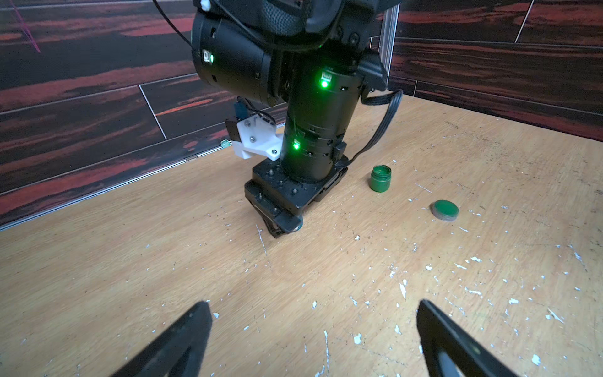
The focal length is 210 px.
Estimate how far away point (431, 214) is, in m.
0.32
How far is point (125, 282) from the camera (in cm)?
26.6
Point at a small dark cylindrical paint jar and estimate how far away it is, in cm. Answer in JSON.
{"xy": [382, 172], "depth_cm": 35.7}
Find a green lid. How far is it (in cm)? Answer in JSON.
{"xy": [444, 210], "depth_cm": 30.9}
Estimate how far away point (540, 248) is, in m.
0.27
